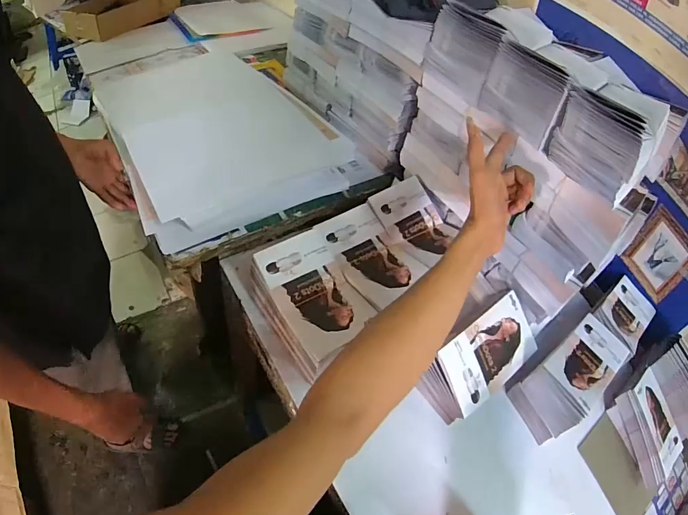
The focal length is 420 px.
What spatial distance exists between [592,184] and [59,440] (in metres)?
1.47

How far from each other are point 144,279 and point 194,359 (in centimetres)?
36.9

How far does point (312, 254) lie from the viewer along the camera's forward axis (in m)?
0.56

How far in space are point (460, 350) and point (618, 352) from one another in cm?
29.2

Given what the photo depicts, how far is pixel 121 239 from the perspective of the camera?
1334 mm

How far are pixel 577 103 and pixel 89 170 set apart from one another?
714 millimetres

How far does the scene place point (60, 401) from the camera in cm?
38.4

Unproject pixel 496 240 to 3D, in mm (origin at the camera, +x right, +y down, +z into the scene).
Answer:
(170, -19, 437)

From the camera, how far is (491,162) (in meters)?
0.46

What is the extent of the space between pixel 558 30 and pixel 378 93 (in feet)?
1.24

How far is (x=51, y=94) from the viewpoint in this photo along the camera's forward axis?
2.28 m

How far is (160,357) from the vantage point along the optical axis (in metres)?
1.28

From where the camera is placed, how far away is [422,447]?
0.51m

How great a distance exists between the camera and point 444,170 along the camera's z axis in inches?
25.02

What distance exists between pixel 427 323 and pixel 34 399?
0.43 m

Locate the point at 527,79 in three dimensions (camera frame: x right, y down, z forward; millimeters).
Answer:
(235, -210, 440)

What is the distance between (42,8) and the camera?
1256 mm

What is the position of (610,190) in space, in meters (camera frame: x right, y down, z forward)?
(0.320, -0.077, 0.410)
